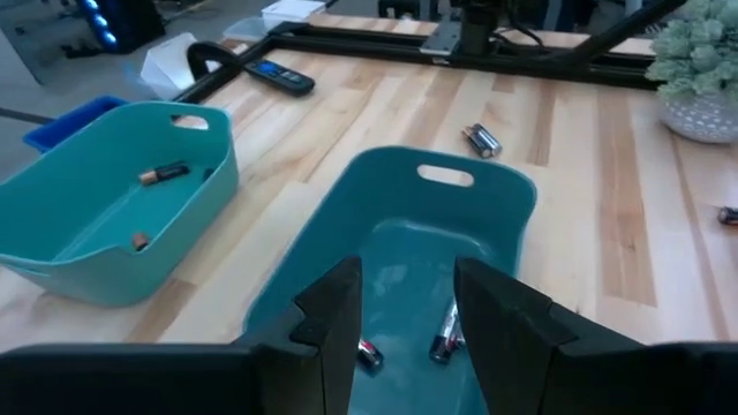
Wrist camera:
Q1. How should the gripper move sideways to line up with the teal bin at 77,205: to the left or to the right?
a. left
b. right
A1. a.

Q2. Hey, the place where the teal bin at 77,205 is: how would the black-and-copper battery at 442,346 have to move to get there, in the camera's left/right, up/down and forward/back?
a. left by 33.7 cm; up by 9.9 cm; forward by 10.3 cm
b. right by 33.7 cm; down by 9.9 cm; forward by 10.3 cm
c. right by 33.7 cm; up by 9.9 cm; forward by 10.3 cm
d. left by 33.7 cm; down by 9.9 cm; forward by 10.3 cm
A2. a.

